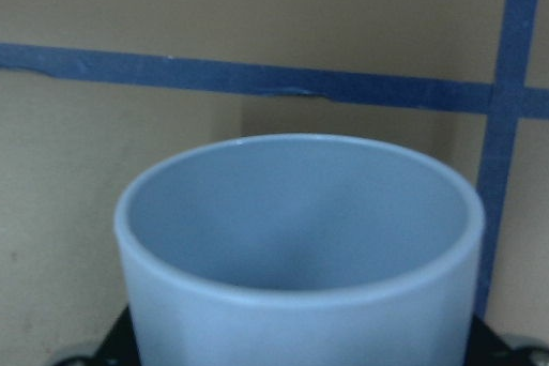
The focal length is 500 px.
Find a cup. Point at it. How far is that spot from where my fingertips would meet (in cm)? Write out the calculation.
Where the fingertips would meet: pixel (287, 295), depth: about 16.0 cm
Cup: pixel (280, 253), depth: about 15.5 cm
Forward = object depth - fingertip depth = 15.5 - 16.0 = -0.5 cm
Right of the fingertips: about -0.2 cm
Down from the fingertips: about -1.5 cm
Total distance = sqrt(forward^2 + right^2 + down^2) = sqrt((-0.5)^2 + (-0.2)^2 + (-1.5)^2) = 1.6 cm
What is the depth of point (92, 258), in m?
0.172
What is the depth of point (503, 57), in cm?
15.7
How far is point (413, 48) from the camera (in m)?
0.157
